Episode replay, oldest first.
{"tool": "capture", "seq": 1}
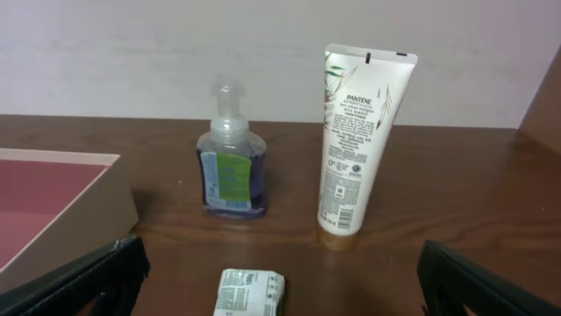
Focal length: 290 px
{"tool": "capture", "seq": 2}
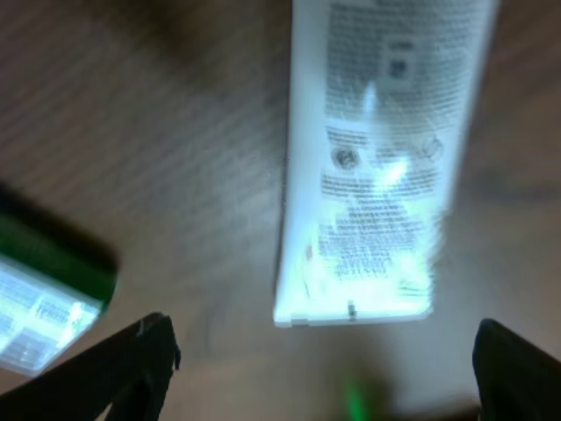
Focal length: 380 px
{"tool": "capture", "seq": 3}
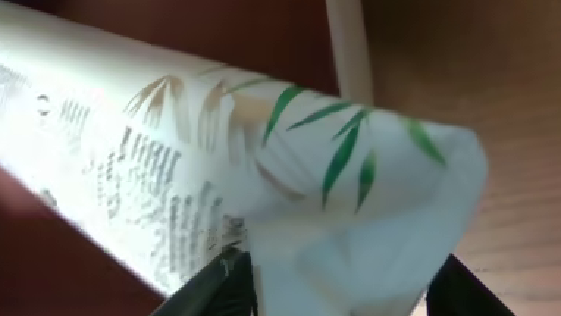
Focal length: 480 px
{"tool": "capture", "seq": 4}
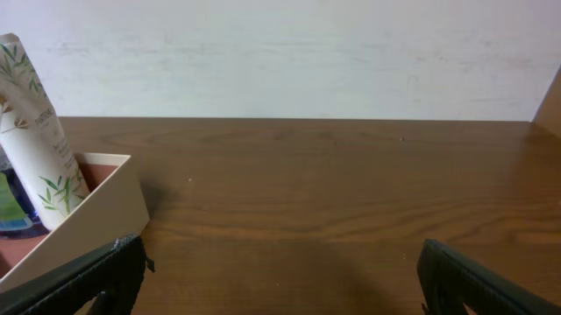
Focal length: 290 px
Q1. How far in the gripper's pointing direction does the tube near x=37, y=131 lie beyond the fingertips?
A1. 164 mm

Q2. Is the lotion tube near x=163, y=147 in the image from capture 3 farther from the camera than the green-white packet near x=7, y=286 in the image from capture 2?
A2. no

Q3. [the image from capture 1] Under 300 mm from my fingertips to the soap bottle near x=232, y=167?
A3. yes

